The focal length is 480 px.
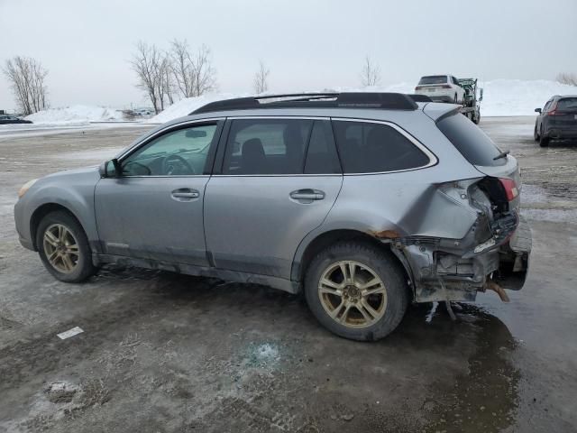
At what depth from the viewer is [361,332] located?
3.47m

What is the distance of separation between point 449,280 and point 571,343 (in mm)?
1050

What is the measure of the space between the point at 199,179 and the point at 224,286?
47.2 inches

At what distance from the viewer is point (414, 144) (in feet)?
10.8

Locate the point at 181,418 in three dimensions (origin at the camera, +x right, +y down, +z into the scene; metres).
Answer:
(-0.61, 1.14, 2.71)

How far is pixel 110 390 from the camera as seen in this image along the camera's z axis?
2.98 metres

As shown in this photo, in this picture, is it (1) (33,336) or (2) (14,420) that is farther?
(1) (33,336)

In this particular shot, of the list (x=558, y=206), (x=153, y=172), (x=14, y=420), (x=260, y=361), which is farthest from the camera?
(x=558, y=206)

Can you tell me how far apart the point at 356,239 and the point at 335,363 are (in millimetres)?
870

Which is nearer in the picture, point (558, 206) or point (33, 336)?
point (33, 336)

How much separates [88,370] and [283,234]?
1.62m

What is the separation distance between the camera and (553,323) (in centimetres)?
370

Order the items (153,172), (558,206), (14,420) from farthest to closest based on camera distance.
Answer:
(558,206)
(153,172)
(14,420)

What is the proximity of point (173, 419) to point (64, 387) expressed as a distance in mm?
831

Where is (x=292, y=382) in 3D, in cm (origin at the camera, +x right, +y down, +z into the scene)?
(3, 105, 302)

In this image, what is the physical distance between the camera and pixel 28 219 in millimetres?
4805

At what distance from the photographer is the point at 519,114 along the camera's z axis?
139ft

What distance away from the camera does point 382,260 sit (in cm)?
331

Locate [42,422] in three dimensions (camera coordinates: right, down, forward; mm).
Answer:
(-1382, 1159, 2678)

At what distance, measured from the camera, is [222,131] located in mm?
3953

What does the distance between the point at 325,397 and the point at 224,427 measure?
0.62 m

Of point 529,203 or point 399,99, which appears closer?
point 399,99

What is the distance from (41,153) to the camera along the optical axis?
1855 cm
